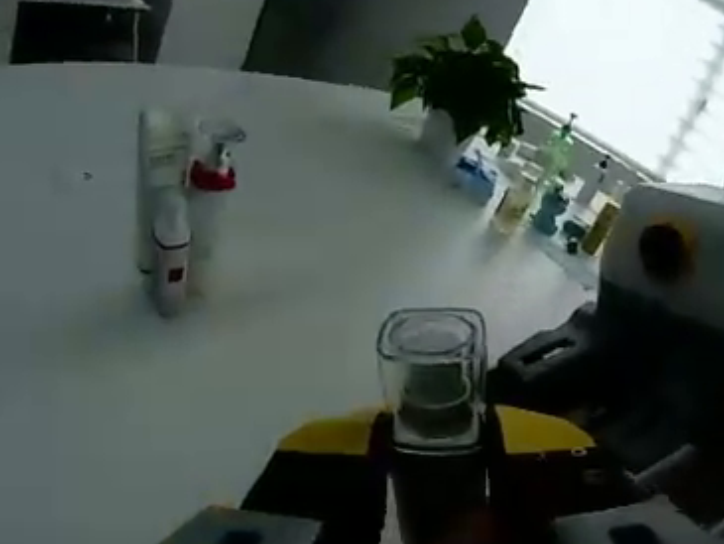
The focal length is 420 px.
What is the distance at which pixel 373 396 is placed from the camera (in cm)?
37.9

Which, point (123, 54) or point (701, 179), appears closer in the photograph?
point (701, 179)

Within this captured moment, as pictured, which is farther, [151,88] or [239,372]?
[151,88]

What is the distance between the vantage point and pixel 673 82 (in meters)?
1.601

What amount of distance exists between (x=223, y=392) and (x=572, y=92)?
7.771ft

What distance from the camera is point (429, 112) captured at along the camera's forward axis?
104.1cm

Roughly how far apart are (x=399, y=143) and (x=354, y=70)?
2087mm

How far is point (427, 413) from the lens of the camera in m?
0.101

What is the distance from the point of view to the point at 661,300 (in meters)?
0.134

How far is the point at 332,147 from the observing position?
0.855m

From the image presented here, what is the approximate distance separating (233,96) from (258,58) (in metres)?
2.895

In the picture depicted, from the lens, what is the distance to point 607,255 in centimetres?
15.9

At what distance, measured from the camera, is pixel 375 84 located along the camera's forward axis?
8.976 ft

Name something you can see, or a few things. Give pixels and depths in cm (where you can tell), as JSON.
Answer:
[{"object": "potted green plant", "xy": [457, 88], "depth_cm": 93.8}, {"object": "clear square cap", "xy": [433, 402]}]

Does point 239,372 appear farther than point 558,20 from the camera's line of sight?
No

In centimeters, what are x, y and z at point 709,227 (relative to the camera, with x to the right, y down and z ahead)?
(12.2, -1.2, 11.1)

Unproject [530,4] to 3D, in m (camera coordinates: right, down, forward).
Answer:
(0.950, -1.561, 1.948)

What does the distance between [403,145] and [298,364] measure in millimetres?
812
